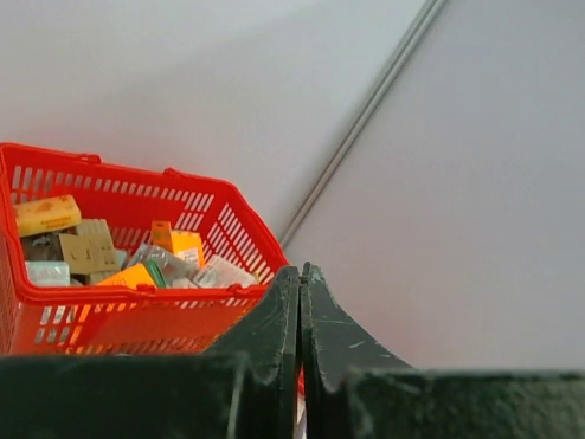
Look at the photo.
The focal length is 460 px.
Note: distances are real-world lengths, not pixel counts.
Going straight from point (347, 232) to point (488, 21) covers 0.567m.
When point (347, 232) and point (155, 399) are compared by camera distance, the farther is point (347, 232).
Seen from the camera, point (375, 83) lies further off than point (526, 257) by about 0.232m.
The scene depth at point (55, 349) is 0.627m.
From the look of it, point (351, 159) is 1.178m from the camera.
The distance separating point (155, 399) and point (375, 83) is roughly 1.153m.
The range from the camera to point (488, 21) is 0.953m.
